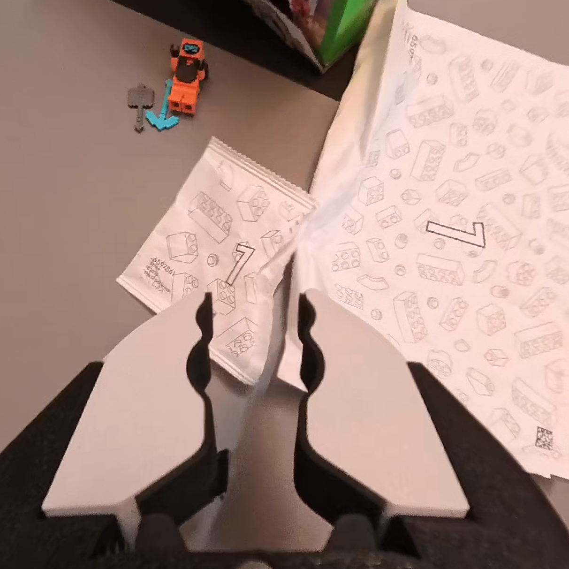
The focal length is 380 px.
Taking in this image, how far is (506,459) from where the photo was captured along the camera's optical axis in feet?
0.231

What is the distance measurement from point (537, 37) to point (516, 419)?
0.878 ft

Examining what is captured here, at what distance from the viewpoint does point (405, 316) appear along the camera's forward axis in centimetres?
22.8

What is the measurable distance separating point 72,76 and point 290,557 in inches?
11.27

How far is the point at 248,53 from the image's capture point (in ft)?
0.863

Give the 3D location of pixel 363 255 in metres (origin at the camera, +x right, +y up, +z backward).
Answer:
(0.046, 0.015, -0.233)

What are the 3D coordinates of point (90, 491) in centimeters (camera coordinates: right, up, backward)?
(-3.3, -3.6, -5.9)

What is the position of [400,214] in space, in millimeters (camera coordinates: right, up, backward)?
(71, 41, -246)

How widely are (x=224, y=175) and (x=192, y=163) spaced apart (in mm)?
27

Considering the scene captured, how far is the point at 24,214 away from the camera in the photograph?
0.213 m

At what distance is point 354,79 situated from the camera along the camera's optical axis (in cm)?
24.7

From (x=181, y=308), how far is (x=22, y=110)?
20.7 centimetres

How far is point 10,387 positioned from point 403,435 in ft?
0.676

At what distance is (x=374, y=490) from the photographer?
6.3 cm

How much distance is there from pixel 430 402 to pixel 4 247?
0.762 feet

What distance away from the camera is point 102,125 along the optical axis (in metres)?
0.235

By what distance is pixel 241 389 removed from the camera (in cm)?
20.6

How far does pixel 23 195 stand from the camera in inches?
8.49
